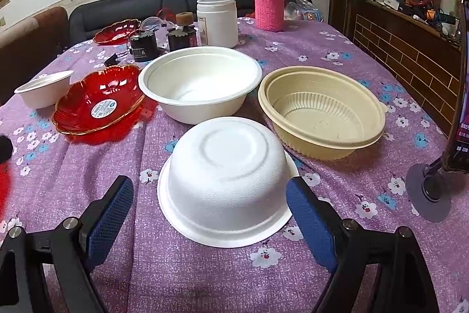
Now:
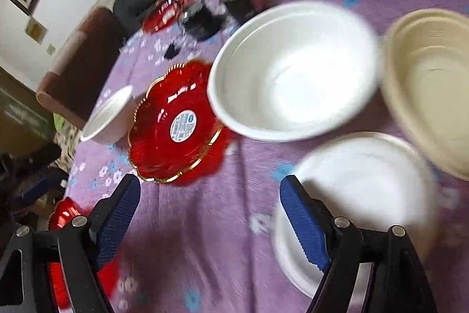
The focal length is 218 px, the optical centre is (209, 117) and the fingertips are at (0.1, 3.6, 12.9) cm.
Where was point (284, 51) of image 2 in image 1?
[198, 76]
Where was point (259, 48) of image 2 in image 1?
[182, 69]
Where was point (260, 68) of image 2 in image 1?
[177, 83]
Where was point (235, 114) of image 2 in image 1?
[154, 93]
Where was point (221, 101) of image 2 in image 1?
[145, 84]
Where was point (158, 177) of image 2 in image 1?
[72, 131]
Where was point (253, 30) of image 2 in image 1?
[183, 56]
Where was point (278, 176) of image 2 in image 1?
[169, 148]
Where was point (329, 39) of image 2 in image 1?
[232, 73]
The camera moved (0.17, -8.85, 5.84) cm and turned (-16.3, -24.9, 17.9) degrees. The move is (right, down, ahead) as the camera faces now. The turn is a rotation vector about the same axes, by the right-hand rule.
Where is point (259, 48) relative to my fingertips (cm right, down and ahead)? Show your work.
Same point in image 1: (182, 69)
Lens distortion: small
Corrected for the turn = (182, 69) rotated by (16.3, 24.9, -17.9) degrees = (254, -8)
Disparity in y = -8 - 48 = -56 px
Pixels from centre = -8 - 117 = -125 px
Depth = (focal length × move down - pixels from centre × move ahead) / disparity = (218 × (-8.85) - (-125) × 5.84) / (-56) = (-1929.3 - (-730)) / (-56) = -1199.3 / (-56) = 21.4 cm
Right of the camera ≈ 5.2 cm
Down from the camera ≈ -7.2 cm
Offset = (right, down, depth) - fingertips = (5.2, -7.2, 21.4) - (0.1, 3.6, 12.9) = (5.1, -10.8, 8.5) cm
Would closing now pinch that exact spot? no
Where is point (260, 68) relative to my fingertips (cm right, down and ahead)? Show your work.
Same point in image 1: (177, 83)
Lens distortion: small
Corrected for the turn = (177, 83) rotated by (16.3, 24.9, -17.9) degrees = (253, 11)
Disparity in y = 11 - 68 = -57 px
Pixels from centre = 11 - 117 = -106 px
Depth = (focal length × move down - pixels from centre × move ahead) / disparity = (218 × (-8.85) - (-106) × 5.84) / (-57) = (-1929.3 - (-619.04)) / (-57) = -1310.26 / (-57) = 23.0 cm
Right of the camera ≈ 5.6 cm
Down from the camera ≈ -5.4 cm
Offset = (right, down, depth) - fingertips = (5.6, -5.4, 23.0) - (0.1, 3.6, 12.9) = (5.5, -9.0, 10.1) cm
Would closing now pinch that exact spot? no
